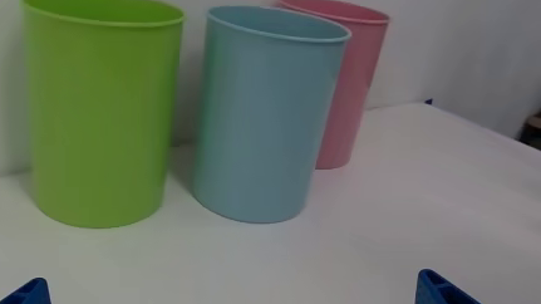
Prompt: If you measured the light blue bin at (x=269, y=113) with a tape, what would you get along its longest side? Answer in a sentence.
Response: I'd say 25.7 cm.

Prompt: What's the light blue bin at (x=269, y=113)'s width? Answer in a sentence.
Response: It's about 13.5 cm across.

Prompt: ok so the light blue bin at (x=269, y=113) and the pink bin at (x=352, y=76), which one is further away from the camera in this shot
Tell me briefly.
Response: Probably the pink bin.

